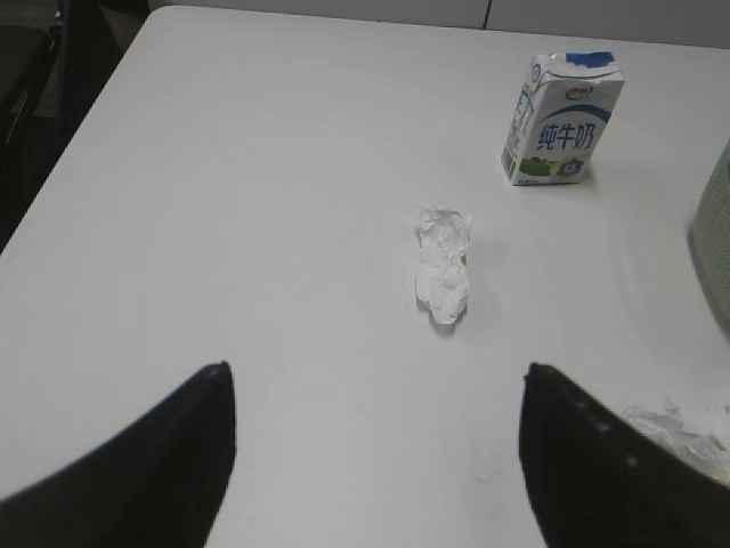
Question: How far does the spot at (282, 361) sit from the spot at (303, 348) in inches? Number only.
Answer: 0.7

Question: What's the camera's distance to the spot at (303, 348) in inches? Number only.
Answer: 14.8

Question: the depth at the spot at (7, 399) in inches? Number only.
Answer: 13.6

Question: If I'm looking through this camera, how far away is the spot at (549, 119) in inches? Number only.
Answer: 17.2

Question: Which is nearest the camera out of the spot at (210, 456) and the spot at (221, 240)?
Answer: spot at (210, 456)

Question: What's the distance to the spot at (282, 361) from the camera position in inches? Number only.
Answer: 14.5

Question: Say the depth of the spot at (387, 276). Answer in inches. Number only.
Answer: 16.4

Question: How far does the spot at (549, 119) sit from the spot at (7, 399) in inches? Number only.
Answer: 16.5

